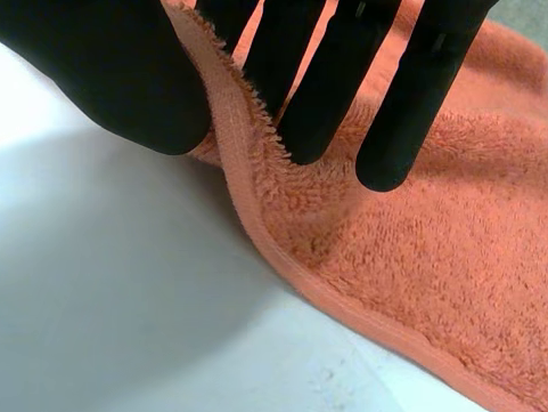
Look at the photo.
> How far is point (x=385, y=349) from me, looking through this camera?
approximately 5.9 inches
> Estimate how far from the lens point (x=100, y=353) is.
approximately 4.1 inches
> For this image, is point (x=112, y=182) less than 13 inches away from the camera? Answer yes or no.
yes
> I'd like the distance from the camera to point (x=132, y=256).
approximately 4.8 inches
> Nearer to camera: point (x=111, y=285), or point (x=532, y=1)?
point (x=111, y=285)
